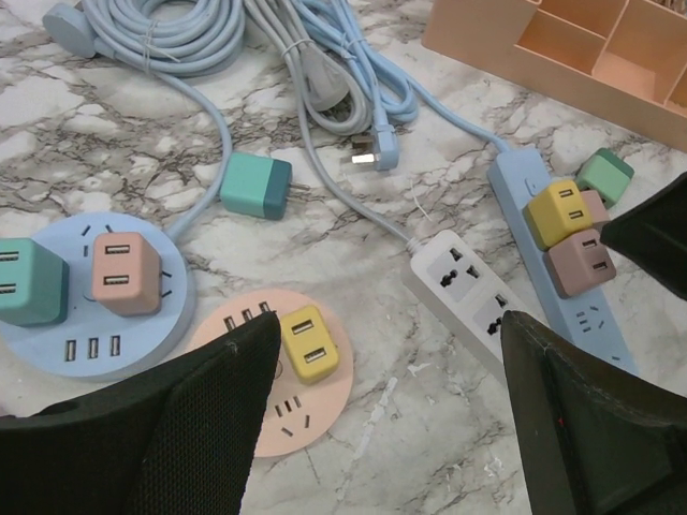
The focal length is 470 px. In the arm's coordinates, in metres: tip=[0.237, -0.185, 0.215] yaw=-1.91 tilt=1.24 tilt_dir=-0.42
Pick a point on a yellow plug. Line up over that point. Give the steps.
Yellow plug: pixel (309, 343)
Going straight down, the gripper lands at: (339, 380)
Error right in the image ≈ -0.021 m
Error up in the image ≈ 0.015 m
Image right, in the arm's axes = (cos(yaw), sin(yaw)) = (cos(-1.91), sin(-1.91)) = (-0.333, -0.943)
Image up, in the arm's axes = (-sin(yaw), cos(yaw)) = (0.943, -0.333)
Move = error right × image right + error up × image up = -0.021 × (-0.333, -0.943) + 0.015 × (0.943, -0.333) = (0.021, 0.015) m
Goal = tip + move = (0.237, -0.185) + (0.021, 0.015) = (0.258, -0.170) m
Length of the move = √(0.021² + 0.015²) = 0.026 m
Lined up before the move (within 0.02 m)? 0.026 ≥ 0.02, so no
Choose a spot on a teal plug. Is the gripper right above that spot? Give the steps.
Teal plug: pixel (22, 270)
Going straight down, the gripper lands at: (339, 380)
Error right in the image ≈ -0.174 m
Error up in the image ≈ 0.047 m
Image right, in the arm's axes = (cos(yaw), sin(yaw)) = (cos(-1.91), sin(-1.91)) = (-0.333, -0.943)
Image up, in the arm's axes = (-sin(yaw), cos(yaw)) = (0.943, -0.333)
Move = error right × image right + error up × image up = -0.174 × (-0.333, -0.943) + 0.047 × (0.943, -0.333) = (0.102, 0.148) m
Goal = tip + move = (0.237, -0.185) + (0.102, 0.148) = (0.339, -0.037) m
Length of the move = √(0.102² + 0.148²) = 0.180 m
Lined up (within 0.02 m)? 0.180 ≥ 0.02, so no
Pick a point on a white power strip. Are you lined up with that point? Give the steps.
White power strip: pixel (454, 283)
Going straight down, the gripper lands at: (339, 380)
Error right in the image ≈ 0.083 m
Error up in the image ≈ 0.072 m
Image right, in the arm's axes = (cos(yaw), sin(yaw)) = (cos(-1.91), sin(-1.91)) = (-0.333, -0.943)
Image up, in the arm's axes = (-sin(yaw), cos(yaw)) = (0.943, -0.333)
Move = error right × image right + error up × image up = 0.083 × (-0.333, -0.943) + 0.072 × (0.943, -0.333) = (0.040, -0.102) m
Goal = tip + move = (0.237, -0.185) + (0.040, -0.102) = (0.277, -0.287) m
Length of the move = √(0.040² + (-0.102)²) = 0.110 m
Lined up (within 0.02 m)? 0.110 ≥ 0.02, so no
